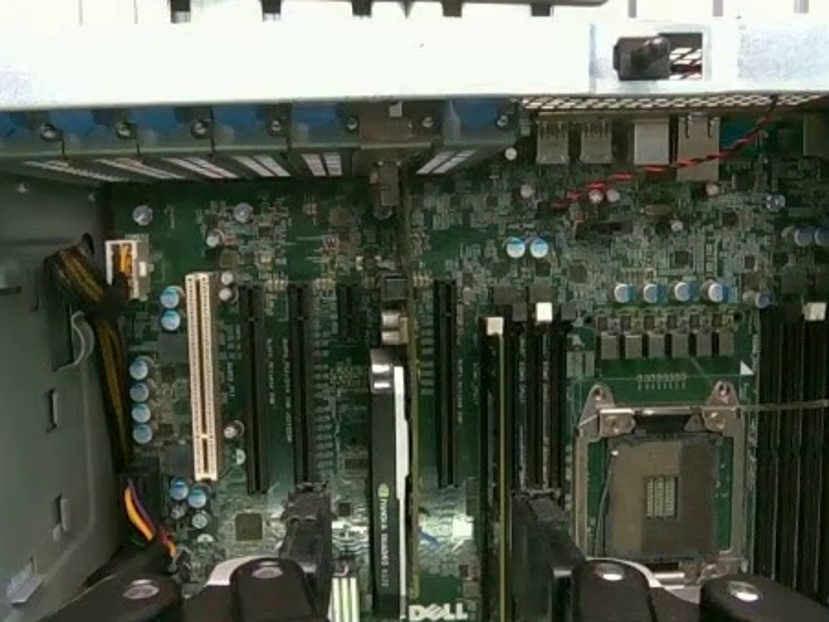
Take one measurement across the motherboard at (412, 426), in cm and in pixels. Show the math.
Actual span ≈ 27.7 cm
Edges: (151, 462), (783, 376)
Apparent span = √((783 - 151)² + (462 - 376)²) = 638 px
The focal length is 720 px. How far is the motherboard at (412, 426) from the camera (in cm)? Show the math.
Depth = focal length · actual span / apparent span = 720 · 27.7 / 638 = 31.3 cm
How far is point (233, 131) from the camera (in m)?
0.193
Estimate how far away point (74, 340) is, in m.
0.265
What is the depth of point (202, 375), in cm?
29.6
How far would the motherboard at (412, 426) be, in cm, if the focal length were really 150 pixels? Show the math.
Depth = focal length · actual span / apparent span = 150 · 27.7 / 638 = 6.5 cm
